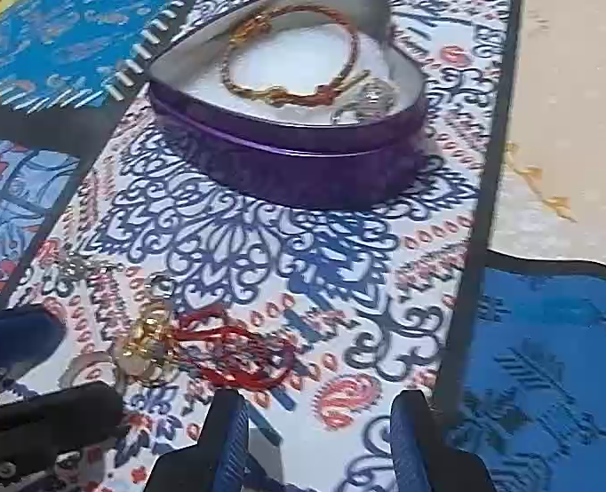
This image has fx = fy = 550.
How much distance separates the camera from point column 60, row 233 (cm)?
That's 21.1cm.
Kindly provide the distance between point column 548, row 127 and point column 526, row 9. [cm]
roughly 9.0cm
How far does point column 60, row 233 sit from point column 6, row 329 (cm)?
My estimate is 6.4cm.
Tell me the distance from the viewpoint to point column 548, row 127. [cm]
The depth is 19.7cm.
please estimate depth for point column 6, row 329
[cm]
Estimated at 15.5cm.
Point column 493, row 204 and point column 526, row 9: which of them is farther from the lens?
Point column 526, row 9 sits farther back.
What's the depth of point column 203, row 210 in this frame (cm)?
The depth is 18.9cm.
